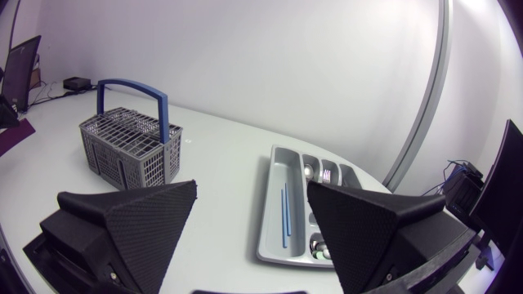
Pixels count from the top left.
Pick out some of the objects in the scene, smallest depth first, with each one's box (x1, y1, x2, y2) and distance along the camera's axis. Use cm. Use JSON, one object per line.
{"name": "gray dishwasher cutlery basket", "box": [79, 79, 182, 190], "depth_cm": 26.5}
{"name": "metal spoon", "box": [304, 164, 314, 182], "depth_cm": 53.7}
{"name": "metal fork", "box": [323, 170, 331, 184], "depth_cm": 55.0}
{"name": "gray cutlery tray", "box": [257, 145, 361, 268], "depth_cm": 57.1}

